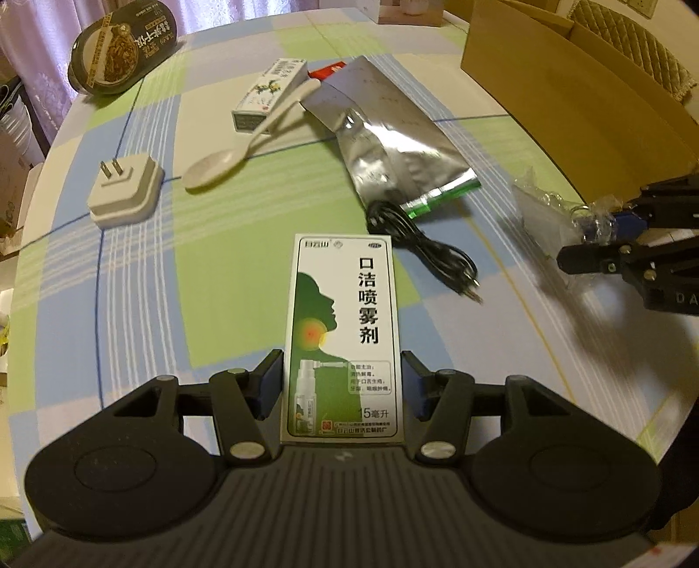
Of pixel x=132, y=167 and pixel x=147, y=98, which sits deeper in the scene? Pixel x=147, y=98
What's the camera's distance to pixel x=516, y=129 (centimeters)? Roughly 30.9 centimeters
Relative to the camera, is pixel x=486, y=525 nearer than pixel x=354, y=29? Yes
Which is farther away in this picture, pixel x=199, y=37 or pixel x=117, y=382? Pixel x=199, y=37
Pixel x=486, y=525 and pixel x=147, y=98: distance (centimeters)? Roughly 46.5 centimeters
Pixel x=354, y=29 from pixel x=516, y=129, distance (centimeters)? Roughly 31.6 centimeters
